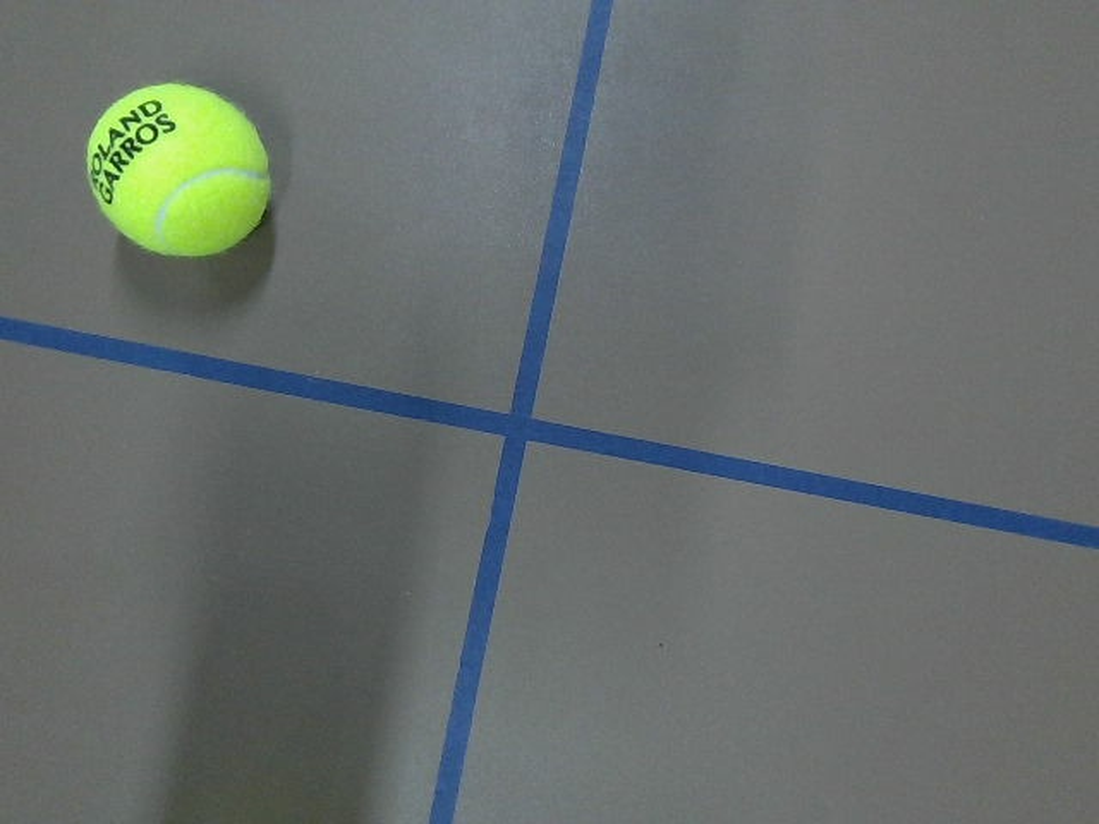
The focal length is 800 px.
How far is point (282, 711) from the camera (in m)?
0.340
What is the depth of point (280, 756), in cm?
33.9
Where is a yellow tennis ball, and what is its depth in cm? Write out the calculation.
Pixel: (177, 158)
Edges: (178, 84), (178, 254)
Apparent size = 254 - 84 = 170 px
True size: about 6.5 cm
Depth = focal length * true size / apparent size = 800 * 6.5 / 170 = 30.6 cm
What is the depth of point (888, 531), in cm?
36.3
